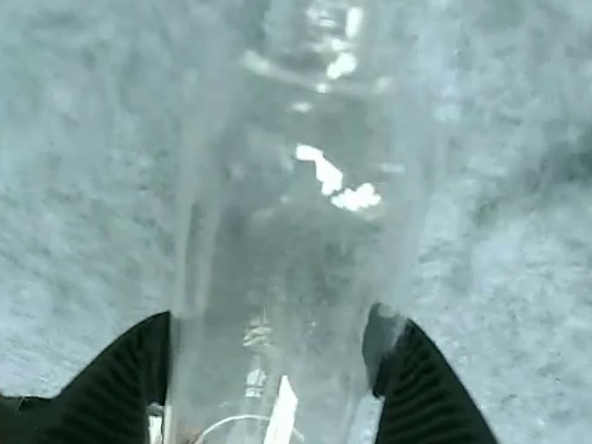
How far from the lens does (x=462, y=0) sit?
90 mm

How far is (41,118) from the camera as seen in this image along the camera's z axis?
11.8cm

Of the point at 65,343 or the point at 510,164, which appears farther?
the point at 65,343

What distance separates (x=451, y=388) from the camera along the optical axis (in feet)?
0.34

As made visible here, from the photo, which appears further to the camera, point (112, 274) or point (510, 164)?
point (112, 274)

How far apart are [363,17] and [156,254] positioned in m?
0.08

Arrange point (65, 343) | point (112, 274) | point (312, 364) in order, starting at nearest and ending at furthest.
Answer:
point (312, 364) → point (112, 274) → point (65, 343)

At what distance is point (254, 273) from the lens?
12.4 cm

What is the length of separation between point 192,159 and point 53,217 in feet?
0.15

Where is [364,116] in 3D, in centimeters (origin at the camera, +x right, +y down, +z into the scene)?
(1.2, -1.8, 9.9)

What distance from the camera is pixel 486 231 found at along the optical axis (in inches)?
4.81

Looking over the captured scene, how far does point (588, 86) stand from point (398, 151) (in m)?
0.03

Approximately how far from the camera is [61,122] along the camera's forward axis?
0.12 metres

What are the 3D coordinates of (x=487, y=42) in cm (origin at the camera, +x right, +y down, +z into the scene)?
(3.1, -2.9, 9.4)

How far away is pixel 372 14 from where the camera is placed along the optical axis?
3.69 inches

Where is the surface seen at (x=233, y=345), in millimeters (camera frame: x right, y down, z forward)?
(-14, 28, 130)

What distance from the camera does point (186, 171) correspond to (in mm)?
123

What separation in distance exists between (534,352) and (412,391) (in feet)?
0.20

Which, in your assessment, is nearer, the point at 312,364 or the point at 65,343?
the point at 312,364

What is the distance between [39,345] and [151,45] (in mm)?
126

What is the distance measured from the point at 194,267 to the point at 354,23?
6.7cm

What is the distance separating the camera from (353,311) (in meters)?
0.13

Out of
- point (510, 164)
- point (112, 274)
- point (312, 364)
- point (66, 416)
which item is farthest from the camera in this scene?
point (112, 274)
